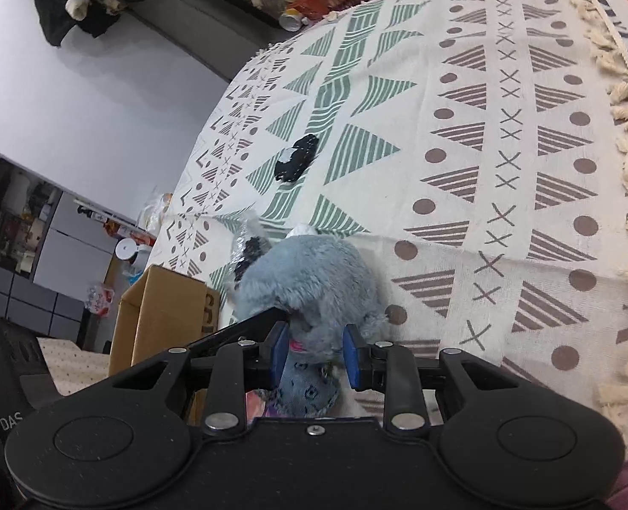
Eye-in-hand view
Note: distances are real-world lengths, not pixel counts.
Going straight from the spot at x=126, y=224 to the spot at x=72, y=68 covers 909 mm.
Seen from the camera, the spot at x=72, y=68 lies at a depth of 933 mm.
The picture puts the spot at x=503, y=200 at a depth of 184 mm.
